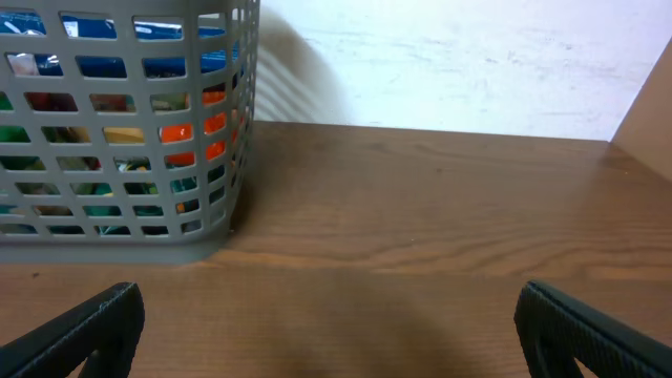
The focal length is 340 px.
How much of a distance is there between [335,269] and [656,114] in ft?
2.00

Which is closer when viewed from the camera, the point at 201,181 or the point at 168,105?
the point at 168,105

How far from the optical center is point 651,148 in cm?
56.4

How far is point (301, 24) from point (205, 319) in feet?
1.46

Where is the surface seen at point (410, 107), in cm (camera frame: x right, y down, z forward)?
(13.7, -14.2, 60.5)

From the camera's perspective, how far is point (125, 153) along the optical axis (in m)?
0.23

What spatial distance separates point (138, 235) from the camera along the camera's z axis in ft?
0.93

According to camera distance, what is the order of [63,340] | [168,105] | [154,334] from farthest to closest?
[154,334]
[168,105]
[63,340]

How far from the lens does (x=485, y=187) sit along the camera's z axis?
47.5cm

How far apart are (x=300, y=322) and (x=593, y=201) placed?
17.15 inches

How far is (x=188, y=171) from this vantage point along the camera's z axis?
0.828 ft

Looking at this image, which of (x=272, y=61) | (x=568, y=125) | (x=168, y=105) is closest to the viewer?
(x=168, y=105)

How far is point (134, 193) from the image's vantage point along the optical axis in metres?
0.26

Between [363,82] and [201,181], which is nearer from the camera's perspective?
[201,181]

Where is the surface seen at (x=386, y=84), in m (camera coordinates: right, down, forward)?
(0.092, -0.176, 0.581)

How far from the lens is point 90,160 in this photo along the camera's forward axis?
242 millimetres

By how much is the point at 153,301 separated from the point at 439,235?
29.0 centimetres

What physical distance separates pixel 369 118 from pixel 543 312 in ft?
1.83

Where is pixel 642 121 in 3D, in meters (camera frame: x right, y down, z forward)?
(0.532, -0.114, 0.580)

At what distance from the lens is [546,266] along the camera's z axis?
35.1 centimetres

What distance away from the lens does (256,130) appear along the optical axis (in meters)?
0.58

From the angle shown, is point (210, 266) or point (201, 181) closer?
point (201, 181)

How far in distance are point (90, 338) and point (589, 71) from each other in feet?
2.40
